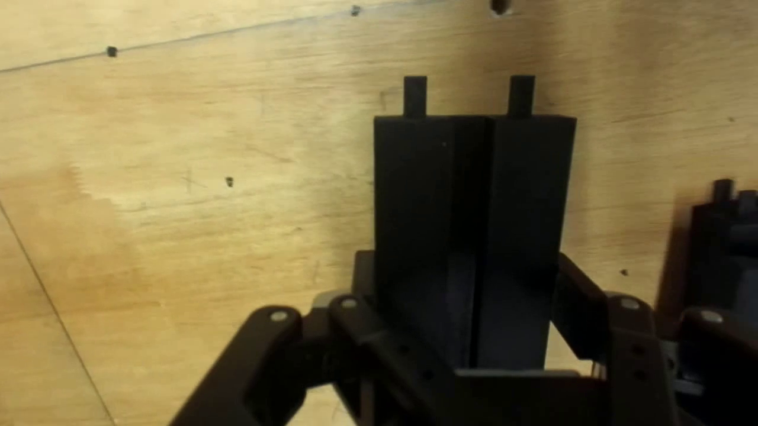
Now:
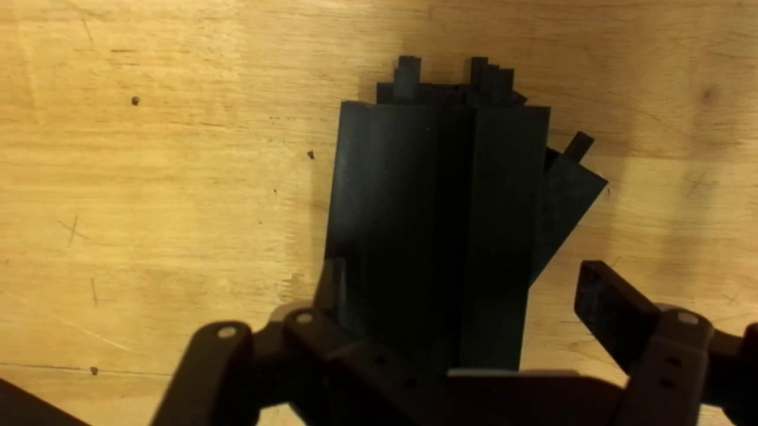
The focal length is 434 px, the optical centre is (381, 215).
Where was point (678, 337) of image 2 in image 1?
on the gripper
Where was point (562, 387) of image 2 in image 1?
on the gripper
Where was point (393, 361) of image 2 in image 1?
on the gripper
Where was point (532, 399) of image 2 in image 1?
on the gripper
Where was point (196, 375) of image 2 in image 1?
on the gripper
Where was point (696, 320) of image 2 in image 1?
on the gripper
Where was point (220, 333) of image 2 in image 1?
on the gripper
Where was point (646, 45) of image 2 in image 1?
out of view
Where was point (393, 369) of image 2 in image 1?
on the gripper
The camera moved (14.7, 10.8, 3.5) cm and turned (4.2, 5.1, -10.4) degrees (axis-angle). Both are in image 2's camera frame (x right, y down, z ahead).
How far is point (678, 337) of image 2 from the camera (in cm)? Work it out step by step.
Match in image 1: it moves with the camera, so can't triangulate
Estimated depth ≈ 10.2 cm
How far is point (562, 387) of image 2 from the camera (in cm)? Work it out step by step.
Match in image 1: it moves with the camera, so can't triangulate
Estimated depth ≈ 9.1 cm
